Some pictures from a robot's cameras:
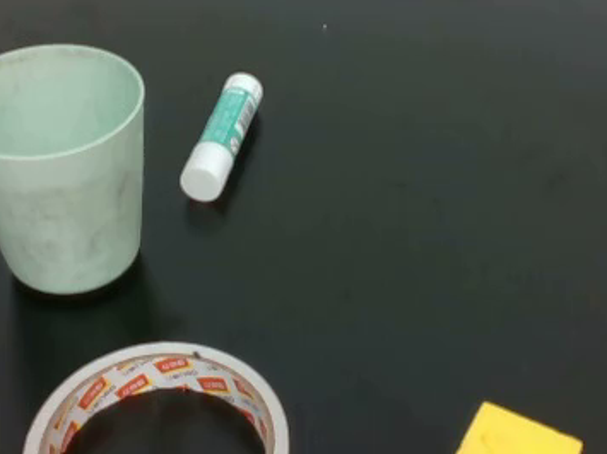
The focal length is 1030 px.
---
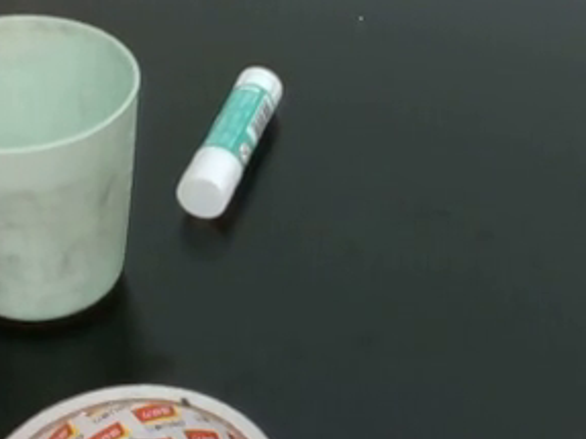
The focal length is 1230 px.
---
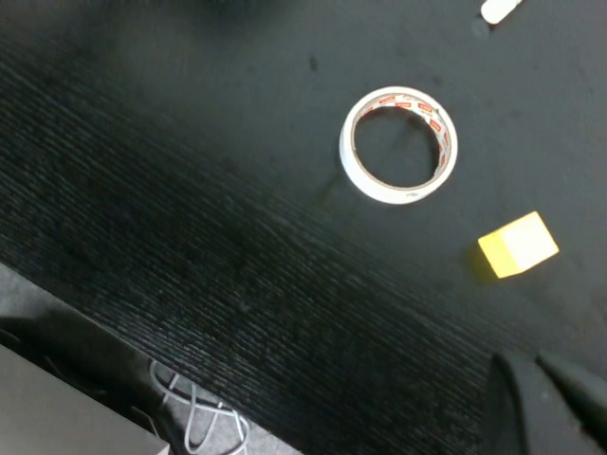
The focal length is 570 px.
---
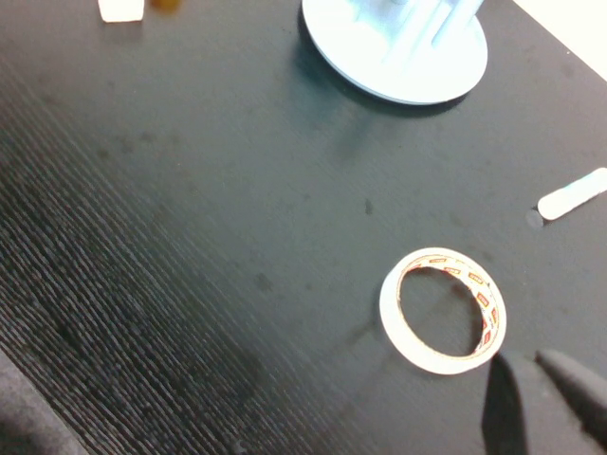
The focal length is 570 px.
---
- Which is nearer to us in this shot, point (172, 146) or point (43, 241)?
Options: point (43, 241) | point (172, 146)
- point (43, 241)
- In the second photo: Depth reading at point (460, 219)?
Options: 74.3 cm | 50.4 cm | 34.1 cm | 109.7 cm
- 50.4 cm
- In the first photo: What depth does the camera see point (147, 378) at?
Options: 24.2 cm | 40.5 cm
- 40.5 cm
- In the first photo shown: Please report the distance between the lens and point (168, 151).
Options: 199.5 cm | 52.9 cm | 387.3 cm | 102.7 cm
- 52.9 cm
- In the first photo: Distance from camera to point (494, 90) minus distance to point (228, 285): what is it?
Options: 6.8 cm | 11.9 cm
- 11.9 cm
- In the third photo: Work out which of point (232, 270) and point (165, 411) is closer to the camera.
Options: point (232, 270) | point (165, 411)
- point (232, 270)
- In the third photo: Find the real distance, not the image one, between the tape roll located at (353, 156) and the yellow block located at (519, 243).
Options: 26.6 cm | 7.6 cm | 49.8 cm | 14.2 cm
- 14.2 cm
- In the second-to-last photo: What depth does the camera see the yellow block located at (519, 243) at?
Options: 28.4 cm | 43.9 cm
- 43.9 cm
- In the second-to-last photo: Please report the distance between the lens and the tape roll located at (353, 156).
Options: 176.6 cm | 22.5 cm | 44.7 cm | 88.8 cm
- 44.7 cm
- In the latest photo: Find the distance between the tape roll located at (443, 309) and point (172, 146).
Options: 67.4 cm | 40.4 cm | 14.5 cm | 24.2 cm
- 24.2 cm
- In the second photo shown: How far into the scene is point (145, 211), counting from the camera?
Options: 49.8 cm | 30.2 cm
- 49.8 cm
